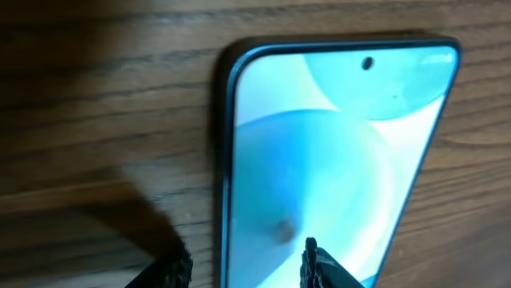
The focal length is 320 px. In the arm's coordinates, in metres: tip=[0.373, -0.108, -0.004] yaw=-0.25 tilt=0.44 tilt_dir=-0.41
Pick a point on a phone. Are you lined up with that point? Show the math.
Phone: at (336, 99)
Spot straight below the gripper: (241, 255)
Gap right in the image ~ 0.026 m
Gap up in the image ~ 0.046 m
Image right, in the arm's axes = (cos(yaw), sin(yaw)) = (cos(-0.25), sin(-0.25)) = (0.969, -0.247)
Image up, in the arm's axes = (-sin(yaw), cos(yaw)) = (0.247, 0.969)
Move = gap right * image right + gap up * image up = 0.026 * (0.969, -0.247) + 0.046 * (0.247, 0.969) = (0.037, 0.038) m
Goal = tip + move = (0.373, -0.108) + (0.037, 0.038) = (0.410, -0.070) m
Distance to move = sqrt(0.037**2 + 0.038**2) = 0.053 m
Lined up (within 0.02 m)? 0.053 >= 0.02, so no
